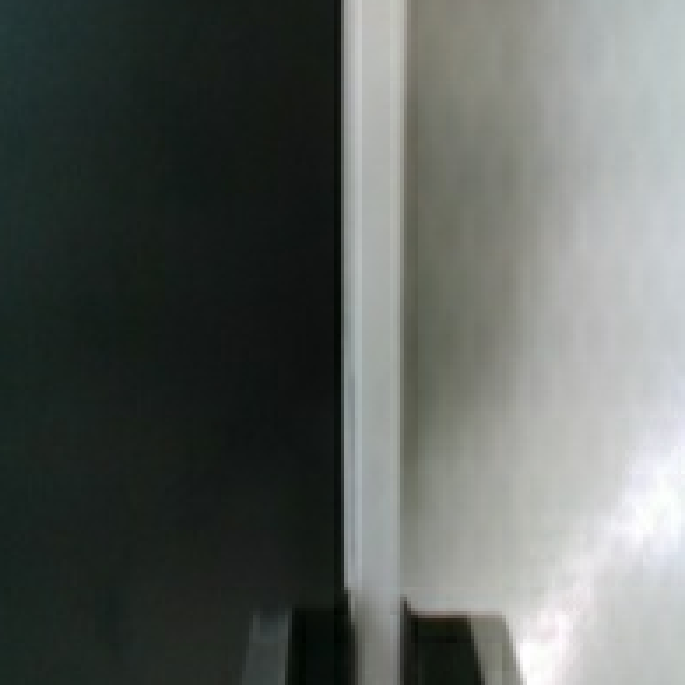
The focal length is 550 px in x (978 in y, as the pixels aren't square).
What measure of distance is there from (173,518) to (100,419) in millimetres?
17

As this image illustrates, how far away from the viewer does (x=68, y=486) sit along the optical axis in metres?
0.11

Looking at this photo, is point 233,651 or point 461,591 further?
point 233,651

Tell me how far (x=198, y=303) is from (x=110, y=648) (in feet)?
0.14

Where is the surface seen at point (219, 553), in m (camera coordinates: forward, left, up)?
(0.109, 0.024, -0.023)

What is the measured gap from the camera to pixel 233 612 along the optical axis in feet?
0.36

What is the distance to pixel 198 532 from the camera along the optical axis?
0.11m

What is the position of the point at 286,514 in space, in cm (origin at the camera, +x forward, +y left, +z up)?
(10.9, 1.1, -1.9)

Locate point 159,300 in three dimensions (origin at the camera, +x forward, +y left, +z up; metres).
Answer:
(0.103, 0.034, 0.004)

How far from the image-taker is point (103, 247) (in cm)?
10.1

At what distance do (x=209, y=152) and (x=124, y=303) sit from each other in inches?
0.88

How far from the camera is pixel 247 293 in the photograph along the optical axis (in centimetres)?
10.4

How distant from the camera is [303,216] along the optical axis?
103mm

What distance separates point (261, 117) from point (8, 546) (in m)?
0.07

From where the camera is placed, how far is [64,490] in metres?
0.11

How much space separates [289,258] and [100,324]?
3.6cm

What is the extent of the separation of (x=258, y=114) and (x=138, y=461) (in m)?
0.04

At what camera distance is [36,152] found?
3.89 inches

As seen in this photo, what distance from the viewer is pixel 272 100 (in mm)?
100
